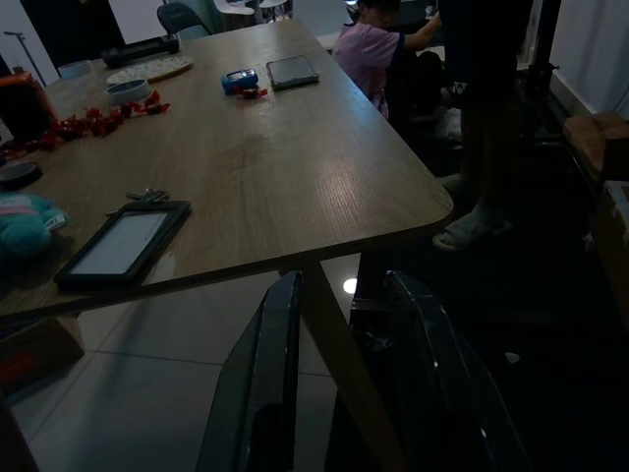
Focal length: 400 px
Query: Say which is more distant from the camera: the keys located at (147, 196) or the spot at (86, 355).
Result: The spot at (86, 355)
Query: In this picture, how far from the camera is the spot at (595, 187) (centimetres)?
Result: About 123.8 cm
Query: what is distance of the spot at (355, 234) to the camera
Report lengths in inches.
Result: About 10.8 in
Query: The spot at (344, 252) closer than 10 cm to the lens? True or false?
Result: False
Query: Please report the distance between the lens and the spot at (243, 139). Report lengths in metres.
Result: About 0.459 m
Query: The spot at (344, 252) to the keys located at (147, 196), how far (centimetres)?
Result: About 20.6 cm
